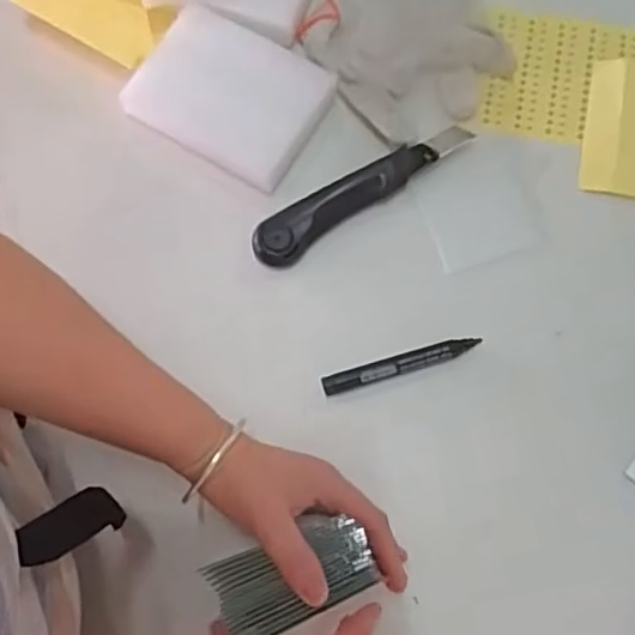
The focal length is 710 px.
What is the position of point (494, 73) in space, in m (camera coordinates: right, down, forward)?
(0.142, -0.196, 0.577)

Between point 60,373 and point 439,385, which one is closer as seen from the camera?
point 60,373

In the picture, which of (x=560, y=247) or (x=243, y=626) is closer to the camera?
(x=243, y=626)

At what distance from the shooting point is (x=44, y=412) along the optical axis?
0.38 meters

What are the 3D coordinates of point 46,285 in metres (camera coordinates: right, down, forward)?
(-0.139, -0.016, 0.363)

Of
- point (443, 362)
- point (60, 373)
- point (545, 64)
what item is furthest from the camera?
point (545, 64)

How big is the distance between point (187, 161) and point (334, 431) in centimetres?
23.5

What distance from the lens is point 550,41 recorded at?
0.58m

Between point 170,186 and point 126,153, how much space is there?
0.04 metres

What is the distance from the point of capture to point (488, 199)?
547mm

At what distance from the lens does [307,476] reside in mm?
420

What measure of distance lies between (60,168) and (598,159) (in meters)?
0.42

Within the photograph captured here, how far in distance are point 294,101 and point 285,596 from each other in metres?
0.35

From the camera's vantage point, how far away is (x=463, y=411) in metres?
0.52

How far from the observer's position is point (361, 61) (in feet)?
1.88

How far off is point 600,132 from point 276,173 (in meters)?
0.26

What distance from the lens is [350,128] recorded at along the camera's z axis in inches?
21.91

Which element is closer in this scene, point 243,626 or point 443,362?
point 243,626

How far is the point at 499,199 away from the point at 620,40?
0.18m

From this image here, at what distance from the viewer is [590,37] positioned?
1.933 ft

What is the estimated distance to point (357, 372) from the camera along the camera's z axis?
0.51m

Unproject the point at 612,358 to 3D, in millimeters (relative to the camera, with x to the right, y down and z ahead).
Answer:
(214, 30, 515)

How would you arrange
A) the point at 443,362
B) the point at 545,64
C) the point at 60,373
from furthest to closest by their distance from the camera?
the point at 545,64, the point at 443,362, the point at 60,373
